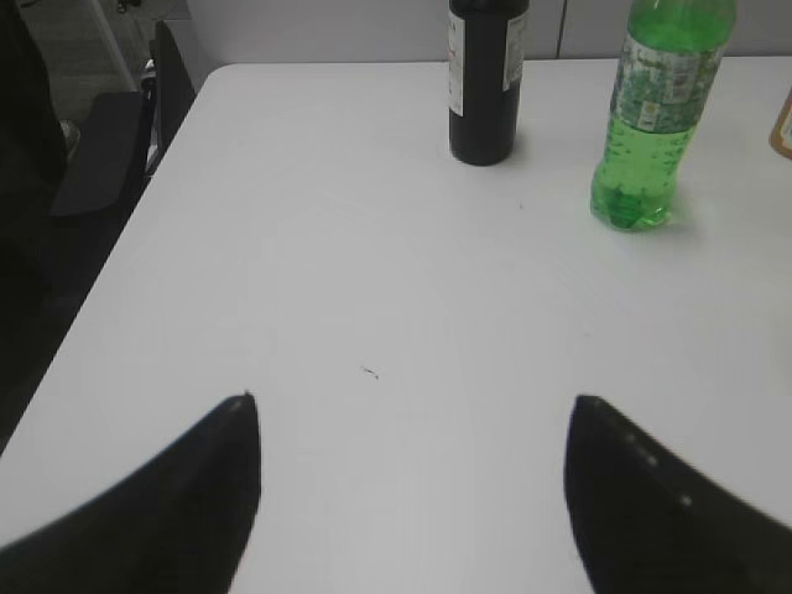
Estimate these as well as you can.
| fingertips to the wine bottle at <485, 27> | 387 millimeters |
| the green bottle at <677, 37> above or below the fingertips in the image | Above |
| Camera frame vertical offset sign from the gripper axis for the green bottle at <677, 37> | Up |
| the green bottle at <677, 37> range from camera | 347 millimeters |
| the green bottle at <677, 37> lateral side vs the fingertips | Right |
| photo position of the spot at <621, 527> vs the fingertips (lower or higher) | Lower |
